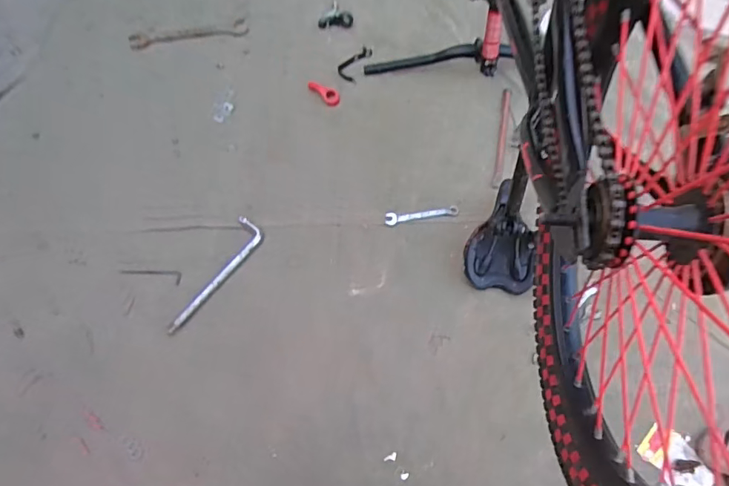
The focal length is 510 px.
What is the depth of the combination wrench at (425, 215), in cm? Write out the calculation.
Edge pixels: (384, 219), (458, 213)
Actual size parallel to the image plane: about 14.1 cm
Size in pixels = sqrt((458 - 384)^2 + (219 - 213)^2) = 74 px
Distance from the camera = focal length * actual size / size in pixels = 510 * 14.1 / 74 = 97.2 cm
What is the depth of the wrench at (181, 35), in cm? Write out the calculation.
Edge pixels: (128, 43), (247, 26)
Actual size parallel to the image plane: about 27.3 cm
Size in pixels = sqrt((247 - 128)^2 + (43 - 26)^2) = 120 px
Distance from the camera = focal length * actual size / size in pixels = 510 * 27.3 / 120 = 116.0 cm
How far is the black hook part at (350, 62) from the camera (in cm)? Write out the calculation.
Edge pixels: (366, 46), (344, 80)
Actual size parallel to the image plane: about 9.3 cm
Size in pixels = sqrt((366 - 344)^2 + (80 - 46)^2) = 40 px
Distance from the camera = focal length * actual size / size in pixels = 510 * 9.3 / 40 = 118.6 cm
